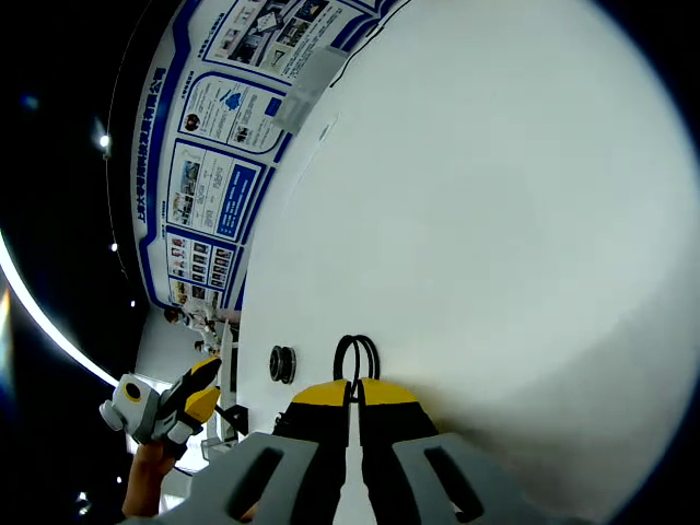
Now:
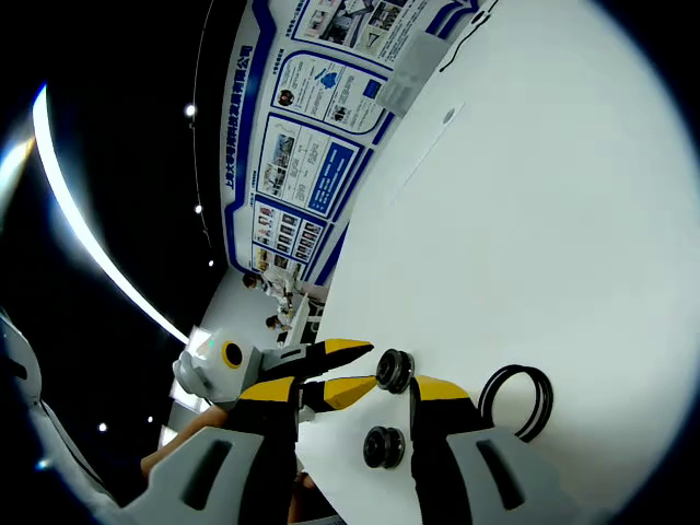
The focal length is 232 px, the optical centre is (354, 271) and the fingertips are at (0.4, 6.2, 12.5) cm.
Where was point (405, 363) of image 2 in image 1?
[286, 356]
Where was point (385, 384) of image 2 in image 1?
[275, 375]
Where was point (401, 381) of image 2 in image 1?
[286, 371]
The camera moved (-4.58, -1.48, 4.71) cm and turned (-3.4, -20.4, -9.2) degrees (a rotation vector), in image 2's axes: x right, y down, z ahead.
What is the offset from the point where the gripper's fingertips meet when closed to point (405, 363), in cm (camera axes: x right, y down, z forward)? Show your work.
In image 1: (286, 356)
Lens distortion: too large to triangulate
Estimated depth ≈ 19.4 cm
Right of the camera ≈ 4.6 cm
Down from the camera ≈ 8.4 cm
From the fingertips = (right, down, depth) - fingertips = (4.6, 8.4, 19.4) - (0.4, 6.2, 12.5) = (4.2, 2.2, 6.9) cm
Would closing now pinch that exact spot? no
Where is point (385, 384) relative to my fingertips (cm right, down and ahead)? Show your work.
In image 1: (275, 375)
Lens distortion: too large to triangulate
Estimated depth ≈ 19.4 cm
Right of the camera ≈ 2.9 cm
Down from the camera ≈ 10.4 cm
From the fingertips = (right, down, depth) - fingertips = (2.9, 10.4, 19.4) - (0.4, 6.2, 12.5) = (2.5, 4.2, 6.9) cm
Would closing now pinch that exact spot? no
